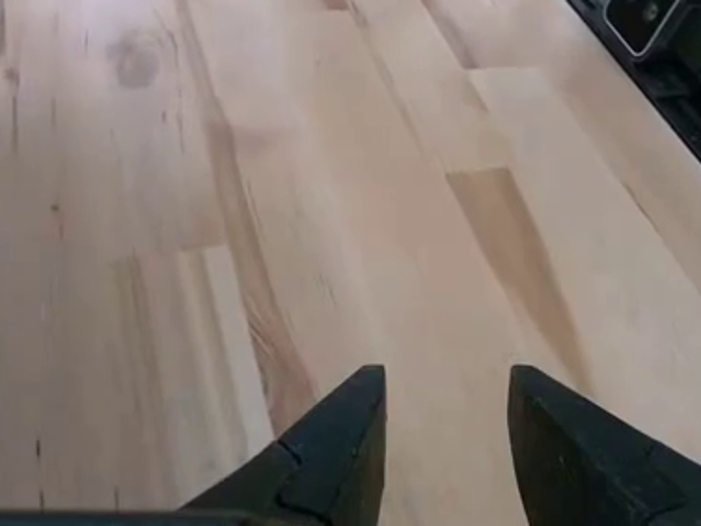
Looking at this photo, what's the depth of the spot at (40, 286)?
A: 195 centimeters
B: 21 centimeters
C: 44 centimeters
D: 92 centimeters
B
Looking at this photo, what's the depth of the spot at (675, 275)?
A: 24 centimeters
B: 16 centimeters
A
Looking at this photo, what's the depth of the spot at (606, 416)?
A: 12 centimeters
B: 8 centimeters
B
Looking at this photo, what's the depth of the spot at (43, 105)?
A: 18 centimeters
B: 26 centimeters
B
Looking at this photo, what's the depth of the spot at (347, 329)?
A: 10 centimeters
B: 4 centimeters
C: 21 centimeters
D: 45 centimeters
C
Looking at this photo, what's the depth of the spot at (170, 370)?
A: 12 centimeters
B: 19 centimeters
B
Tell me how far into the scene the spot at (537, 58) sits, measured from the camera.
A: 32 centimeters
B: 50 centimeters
A
